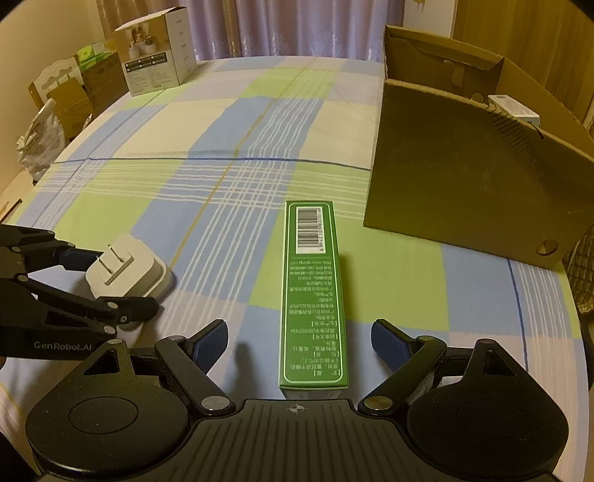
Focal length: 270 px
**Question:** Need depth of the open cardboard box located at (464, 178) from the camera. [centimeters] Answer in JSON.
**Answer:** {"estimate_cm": 16.2}

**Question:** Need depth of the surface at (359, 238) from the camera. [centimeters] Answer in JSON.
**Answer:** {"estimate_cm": 22.7}

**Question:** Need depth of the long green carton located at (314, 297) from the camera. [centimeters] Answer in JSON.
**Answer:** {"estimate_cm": 12.0}

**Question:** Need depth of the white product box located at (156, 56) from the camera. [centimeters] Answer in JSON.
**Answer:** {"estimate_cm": 41.0}

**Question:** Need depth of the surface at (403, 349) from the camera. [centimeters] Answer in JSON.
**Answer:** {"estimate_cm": 10.2}

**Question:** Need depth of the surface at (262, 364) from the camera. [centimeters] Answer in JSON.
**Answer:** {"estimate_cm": 16.9}

